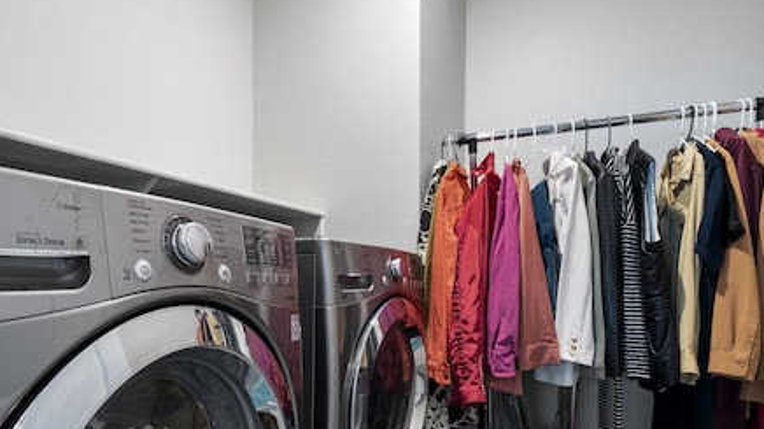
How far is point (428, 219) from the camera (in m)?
1.532
